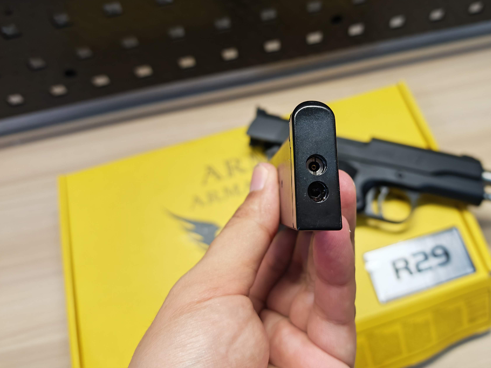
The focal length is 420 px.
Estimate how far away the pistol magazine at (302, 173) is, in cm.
18.6
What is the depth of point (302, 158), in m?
0.179
